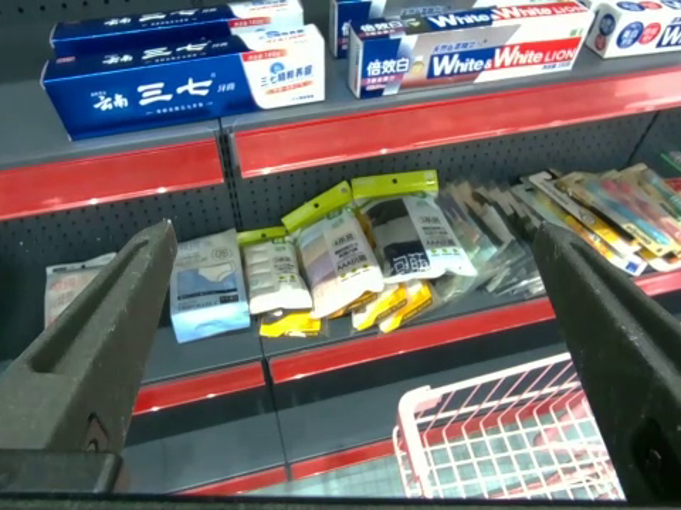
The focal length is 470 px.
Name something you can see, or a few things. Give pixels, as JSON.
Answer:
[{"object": "white wire cart", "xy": [504, 424]}]

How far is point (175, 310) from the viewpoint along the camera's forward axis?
0.700 metres

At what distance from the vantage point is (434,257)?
2.316 feet

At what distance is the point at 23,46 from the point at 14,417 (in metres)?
0.599

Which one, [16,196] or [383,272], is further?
[383,272]

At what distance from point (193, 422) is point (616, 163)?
41.11 inches

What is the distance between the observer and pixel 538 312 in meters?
0.768

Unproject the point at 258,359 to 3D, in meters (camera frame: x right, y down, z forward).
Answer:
(-0.129, 0.161, 0.709)

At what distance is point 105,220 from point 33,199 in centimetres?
41.2

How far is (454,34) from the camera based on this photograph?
0.412 meters

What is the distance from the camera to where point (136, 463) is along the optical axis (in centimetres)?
95.3

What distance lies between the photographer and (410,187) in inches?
32.84

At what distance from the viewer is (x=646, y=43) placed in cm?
49.5

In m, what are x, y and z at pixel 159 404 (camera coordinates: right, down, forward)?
(-0.279, 0.230, 0.696)

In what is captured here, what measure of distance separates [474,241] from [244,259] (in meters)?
0.382

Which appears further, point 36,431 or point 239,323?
point 239,323

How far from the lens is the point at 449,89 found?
444mm
